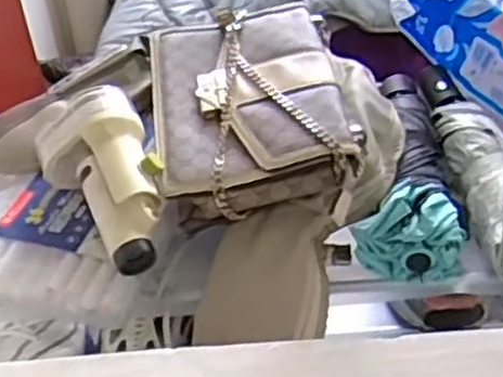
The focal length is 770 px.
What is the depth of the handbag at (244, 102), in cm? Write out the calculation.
Edge pixels: (237, 12), (237, 221)
Real span ~ 18.1 cm
Apparent span = 221 - 12 = 209 px
Depth = focal length * real span / apparent span = 770 * 18.1 / 209 = 66.7 cm
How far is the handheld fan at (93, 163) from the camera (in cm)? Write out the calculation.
Edge pixels: (80, 92), (127, 275)
Real span ~ 15.5 cm
Apparent span = sqrt((127 - 80)**2 + (275 - 92)**2) = 189 px
Depth = focal length * real span / apparent span = 770 * 15.5 / 189 = 63.1 cm
